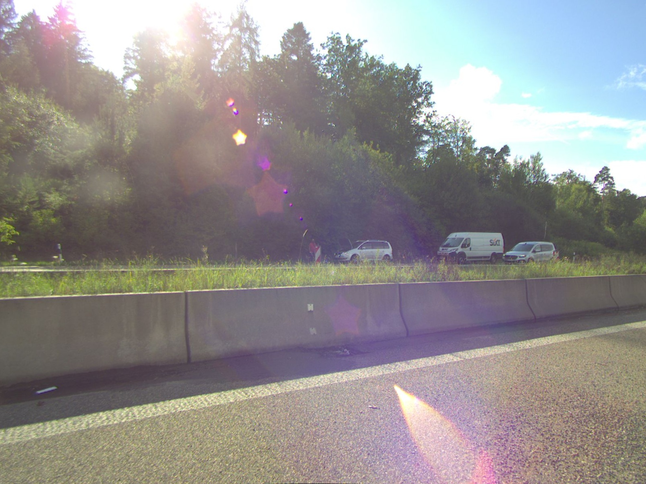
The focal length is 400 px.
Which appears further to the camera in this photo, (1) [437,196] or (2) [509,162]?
(2) [509,162]

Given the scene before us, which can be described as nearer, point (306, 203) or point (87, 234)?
point (87, 234)

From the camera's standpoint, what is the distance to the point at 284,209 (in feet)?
95.7

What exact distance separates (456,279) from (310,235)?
20.6 m

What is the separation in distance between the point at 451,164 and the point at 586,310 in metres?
31.3

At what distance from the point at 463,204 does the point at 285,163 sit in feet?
62.9

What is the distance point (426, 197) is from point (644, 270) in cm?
2689

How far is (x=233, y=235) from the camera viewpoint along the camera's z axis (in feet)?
93.2

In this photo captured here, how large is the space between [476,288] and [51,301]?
6.86 meters

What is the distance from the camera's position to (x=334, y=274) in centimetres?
645

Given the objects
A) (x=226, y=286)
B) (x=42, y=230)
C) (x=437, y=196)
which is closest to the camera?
(x=226, y=286)

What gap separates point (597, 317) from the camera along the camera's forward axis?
27.1 feet

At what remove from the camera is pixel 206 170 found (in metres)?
27.4

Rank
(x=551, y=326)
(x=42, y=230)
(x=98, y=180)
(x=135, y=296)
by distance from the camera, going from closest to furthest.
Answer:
(x=135, y=296), (x=551, y=326), (x=42, y=230), (x=98, y=180)

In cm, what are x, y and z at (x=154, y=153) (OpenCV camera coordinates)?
(-1108, -558, 2600)

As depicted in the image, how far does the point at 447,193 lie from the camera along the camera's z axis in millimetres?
37497

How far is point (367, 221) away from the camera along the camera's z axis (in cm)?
3271

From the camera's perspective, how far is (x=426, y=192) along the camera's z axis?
38.4m

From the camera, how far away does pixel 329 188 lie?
29000 mm

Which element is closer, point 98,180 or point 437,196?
point 98,180

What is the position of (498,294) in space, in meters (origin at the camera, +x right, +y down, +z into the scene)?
(3.53, 1.02, 8.06)

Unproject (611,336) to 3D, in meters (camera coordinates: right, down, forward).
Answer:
(4.73, 1.50, 6.56)

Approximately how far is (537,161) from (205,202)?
69.2 meters
